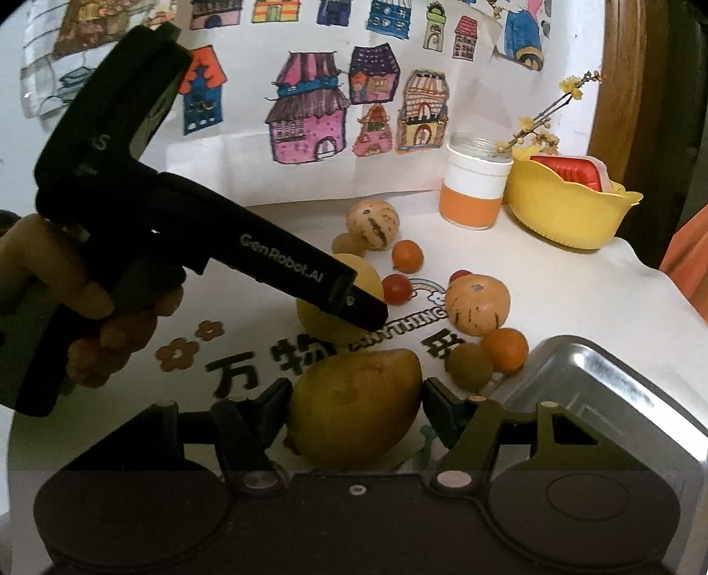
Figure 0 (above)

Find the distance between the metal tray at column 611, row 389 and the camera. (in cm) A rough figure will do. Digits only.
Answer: 19
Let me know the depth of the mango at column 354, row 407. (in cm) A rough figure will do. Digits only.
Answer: 12
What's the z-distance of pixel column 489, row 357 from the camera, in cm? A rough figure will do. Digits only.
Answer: 19
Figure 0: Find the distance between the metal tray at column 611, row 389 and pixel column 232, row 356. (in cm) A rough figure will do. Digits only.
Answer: 27
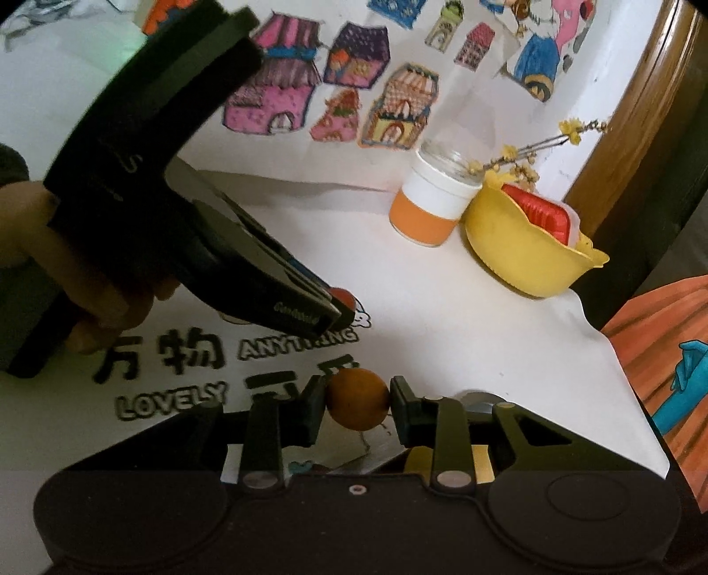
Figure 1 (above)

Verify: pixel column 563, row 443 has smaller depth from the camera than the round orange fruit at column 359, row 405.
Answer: yes
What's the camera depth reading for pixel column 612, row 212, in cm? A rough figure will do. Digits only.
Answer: 39
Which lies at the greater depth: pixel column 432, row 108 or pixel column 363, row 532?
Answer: pixel column 432, row 108
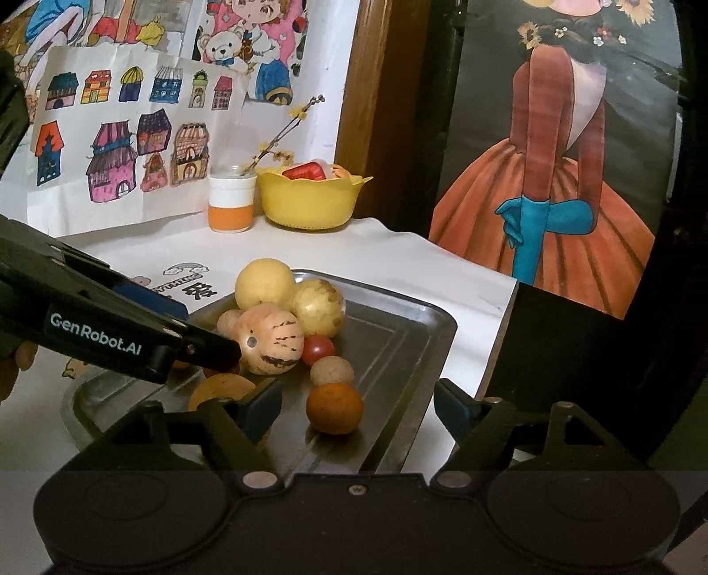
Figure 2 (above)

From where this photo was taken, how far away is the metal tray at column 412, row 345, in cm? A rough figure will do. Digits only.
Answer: 28
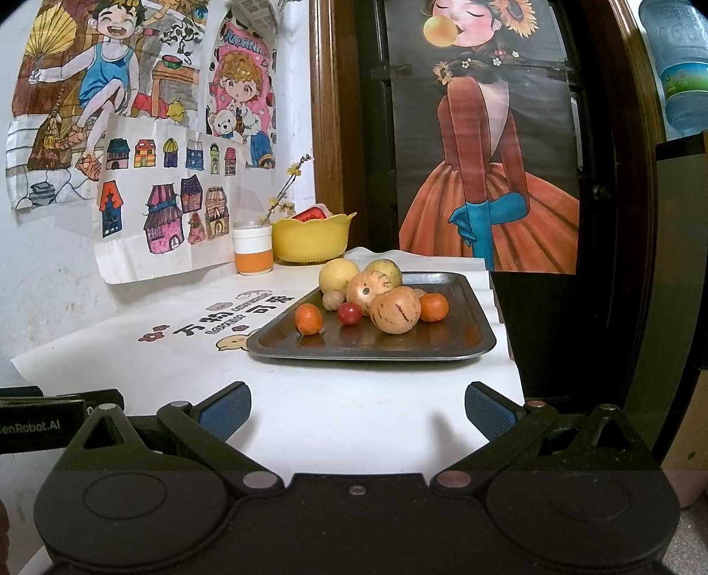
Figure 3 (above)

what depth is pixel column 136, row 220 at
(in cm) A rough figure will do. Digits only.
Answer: 40
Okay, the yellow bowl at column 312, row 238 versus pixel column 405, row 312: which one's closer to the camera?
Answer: pixel column 405, row 312
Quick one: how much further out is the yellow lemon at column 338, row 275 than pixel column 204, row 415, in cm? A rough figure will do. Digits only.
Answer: 31
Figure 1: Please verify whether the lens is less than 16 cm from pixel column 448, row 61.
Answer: no
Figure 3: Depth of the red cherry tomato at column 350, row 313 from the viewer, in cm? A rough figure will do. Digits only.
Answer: 33
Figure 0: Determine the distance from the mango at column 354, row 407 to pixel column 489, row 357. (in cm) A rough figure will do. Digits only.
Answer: 11
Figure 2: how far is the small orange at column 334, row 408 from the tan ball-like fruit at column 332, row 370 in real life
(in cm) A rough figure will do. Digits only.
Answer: 4
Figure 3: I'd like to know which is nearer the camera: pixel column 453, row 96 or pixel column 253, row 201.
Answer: pixel column 253, row 201
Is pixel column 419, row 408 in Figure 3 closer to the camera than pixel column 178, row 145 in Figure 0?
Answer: yes
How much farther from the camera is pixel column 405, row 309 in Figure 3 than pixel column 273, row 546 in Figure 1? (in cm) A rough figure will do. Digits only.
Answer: 24
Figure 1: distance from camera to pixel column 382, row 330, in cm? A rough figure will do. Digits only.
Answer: 25
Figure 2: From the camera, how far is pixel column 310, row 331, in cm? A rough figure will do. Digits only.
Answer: 24
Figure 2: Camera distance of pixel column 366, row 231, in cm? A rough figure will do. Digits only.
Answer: 61
